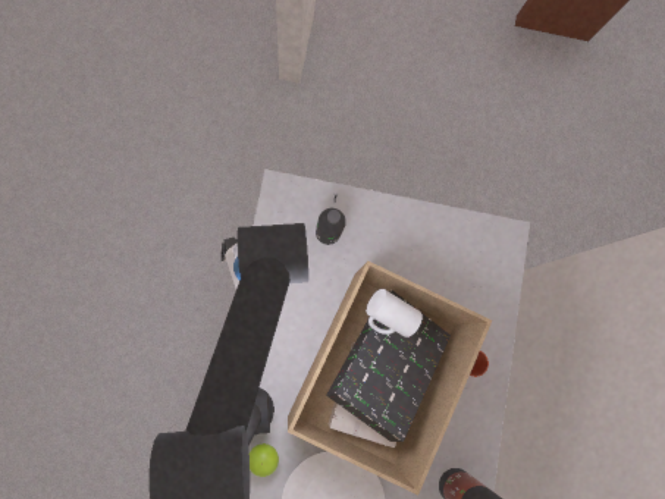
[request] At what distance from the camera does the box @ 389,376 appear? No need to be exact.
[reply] Approx. 1090 millimeters
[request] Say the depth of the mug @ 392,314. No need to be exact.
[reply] Approx. 1041 millimeters
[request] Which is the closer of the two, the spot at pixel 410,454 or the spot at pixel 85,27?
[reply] The spot at pixel 410,454
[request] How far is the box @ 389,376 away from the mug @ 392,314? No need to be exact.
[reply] Approx. 154 millimeters
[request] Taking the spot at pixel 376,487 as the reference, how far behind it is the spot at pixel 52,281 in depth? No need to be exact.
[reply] Approx. 847 millimeters
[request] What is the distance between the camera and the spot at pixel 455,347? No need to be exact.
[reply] Approx. 1187 millimeters
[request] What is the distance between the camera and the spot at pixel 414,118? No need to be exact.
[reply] Approx. 2301 millimeters
